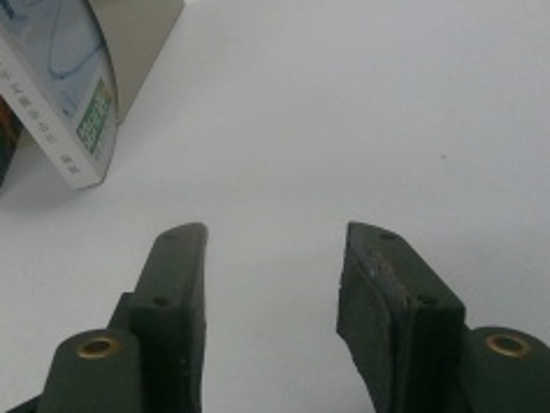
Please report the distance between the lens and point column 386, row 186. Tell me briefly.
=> About 18.1 cm.
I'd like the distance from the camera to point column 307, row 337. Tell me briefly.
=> 14.7 cm.
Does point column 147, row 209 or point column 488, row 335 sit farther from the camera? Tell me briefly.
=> Point column 147, row 209, I'd say.
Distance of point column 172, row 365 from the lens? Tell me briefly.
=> It's about 7.3 cm away.
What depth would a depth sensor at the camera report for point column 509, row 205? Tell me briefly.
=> 16.1 cm.
